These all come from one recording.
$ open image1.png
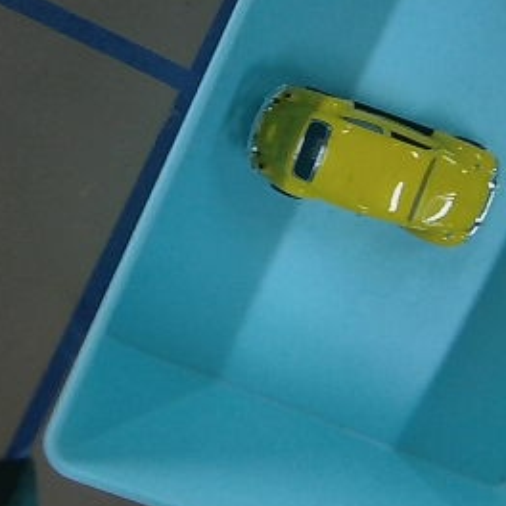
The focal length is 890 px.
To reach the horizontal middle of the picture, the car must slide left.
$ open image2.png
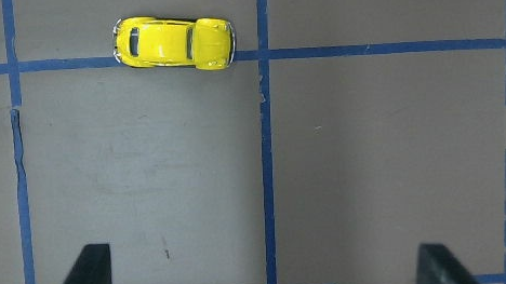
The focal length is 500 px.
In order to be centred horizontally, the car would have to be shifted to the right.
